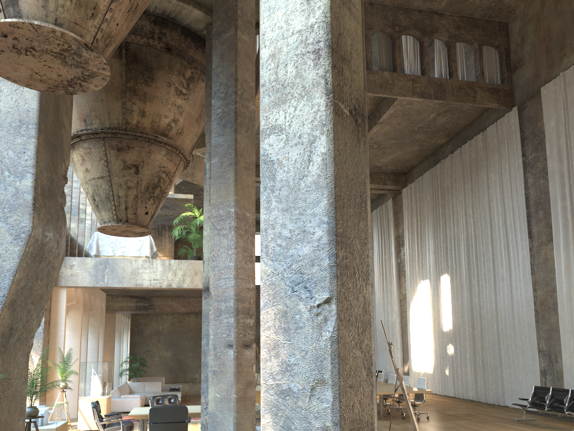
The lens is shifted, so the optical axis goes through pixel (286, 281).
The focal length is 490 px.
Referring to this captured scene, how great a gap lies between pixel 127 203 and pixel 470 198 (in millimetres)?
12543

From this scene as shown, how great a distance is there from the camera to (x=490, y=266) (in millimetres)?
15377

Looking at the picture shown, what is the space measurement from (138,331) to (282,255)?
2692 centimetres

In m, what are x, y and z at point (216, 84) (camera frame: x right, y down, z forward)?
(-0.70, -1.96, 4.89)

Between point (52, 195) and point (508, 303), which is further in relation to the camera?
point (508, 303)

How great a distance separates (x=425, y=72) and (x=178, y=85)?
938 cm

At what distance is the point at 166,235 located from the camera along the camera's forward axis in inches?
980

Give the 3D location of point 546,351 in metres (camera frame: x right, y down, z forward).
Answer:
(6.91, 1.84, 13.10)

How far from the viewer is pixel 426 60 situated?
14.2 meters

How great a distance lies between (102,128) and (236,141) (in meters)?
3.31

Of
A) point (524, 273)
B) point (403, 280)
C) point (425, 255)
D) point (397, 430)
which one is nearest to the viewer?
point (397, 430)

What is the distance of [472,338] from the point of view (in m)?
16.1

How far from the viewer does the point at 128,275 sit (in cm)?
1205

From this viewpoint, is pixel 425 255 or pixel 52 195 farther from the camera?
pixel 425 255

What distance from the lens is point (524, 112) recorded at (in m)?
14.1

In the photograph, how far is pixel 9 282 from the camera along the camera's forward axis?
15.1 feet

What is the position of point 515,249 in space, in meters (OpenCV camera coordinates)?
(6.57, -0.94, 14.14)

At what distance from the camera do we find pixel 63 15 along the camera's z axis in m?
2.96

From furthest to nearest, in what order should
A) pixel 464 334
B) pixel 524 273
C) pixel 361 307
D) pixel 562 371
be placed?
pixel 464 334 > pixel 524 273 > pixel 562 371 > pixel 361 307

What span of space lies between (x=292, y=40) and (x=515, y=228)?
1397 cm

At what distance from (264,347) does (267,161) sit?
708mm

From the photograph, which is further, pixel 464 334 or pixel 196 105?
pixel 464 334

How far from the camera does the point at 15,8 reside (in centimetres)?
288
